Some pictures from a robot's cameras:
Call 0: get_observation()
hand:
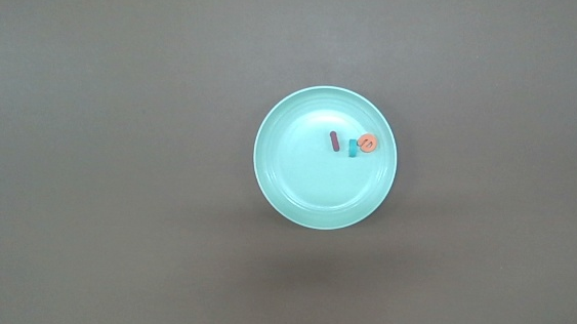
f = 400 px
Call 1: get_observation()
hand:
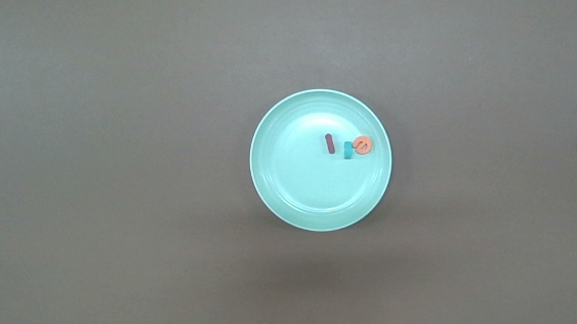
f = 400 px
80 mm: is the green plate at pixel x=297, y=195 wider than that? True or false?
True
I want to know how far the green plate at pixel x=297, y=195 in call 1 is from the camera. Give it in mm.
579 mm.
